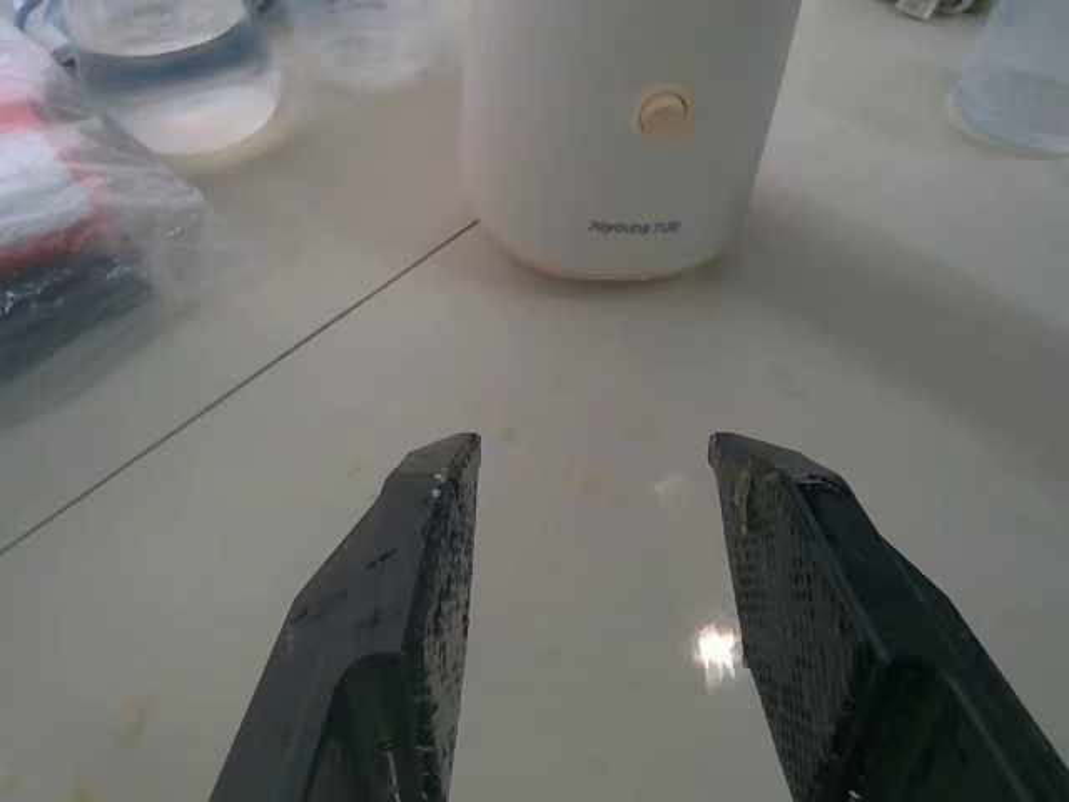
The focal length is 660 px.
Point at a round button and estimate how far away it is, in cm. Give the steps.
Pixel: (665, 112)
Edge pixels: (638, 116), (689, 116)
Size in pixels = 689 - 638 = 51 px
Physical size ~ 1.8 cm
Depth = focal length * physical size / size in pixels = 660 * 1.8 / 51 = 23.3 cm
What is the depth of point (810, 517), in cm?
7.1
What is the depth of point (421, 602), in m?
0.06
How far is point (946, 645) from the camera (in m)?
0.06
